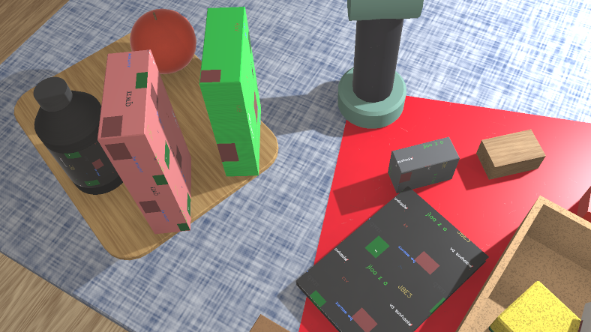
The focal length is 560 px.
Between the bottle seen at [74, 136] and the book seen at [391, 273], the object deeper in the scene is the book.
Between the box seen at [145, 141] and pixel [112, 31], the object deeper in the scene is pixel [112, 31].
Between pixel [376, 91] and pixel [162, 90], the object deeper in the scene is pixel [376, 91].
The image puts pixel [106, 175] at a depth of 58.2 centimeters.
